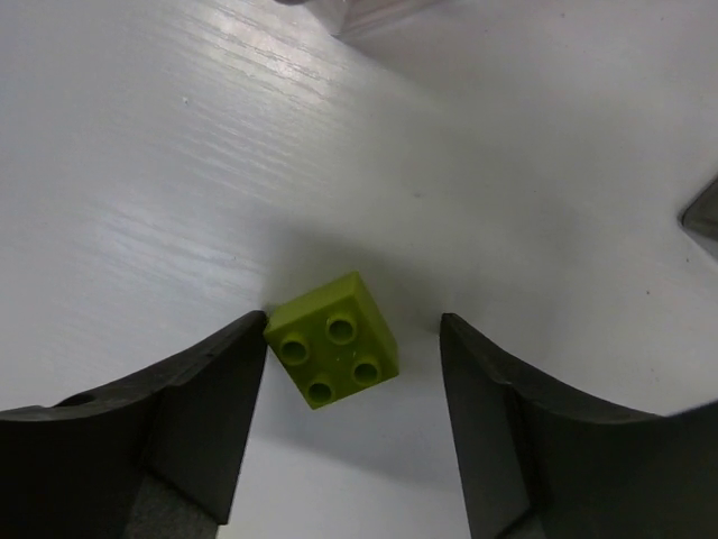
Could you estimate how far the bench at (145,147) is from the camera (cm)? Roughly 13.3 centimetres from the viewpoint.
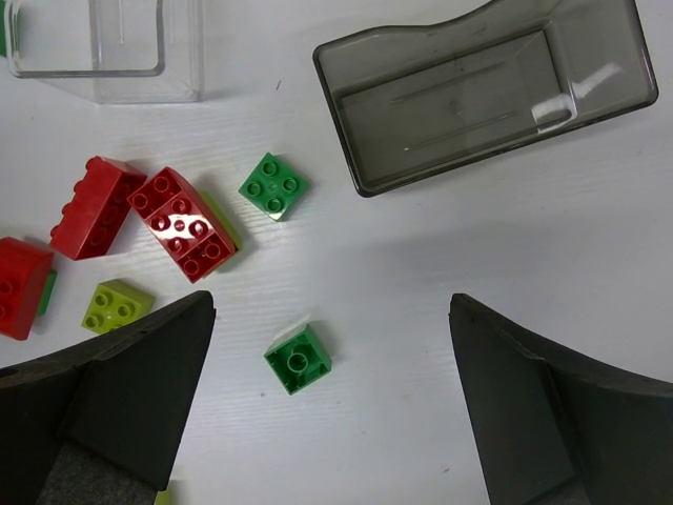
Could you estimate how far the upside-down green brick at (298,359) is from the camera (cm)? Roughly 27.2 centimetres from the viewpoint.
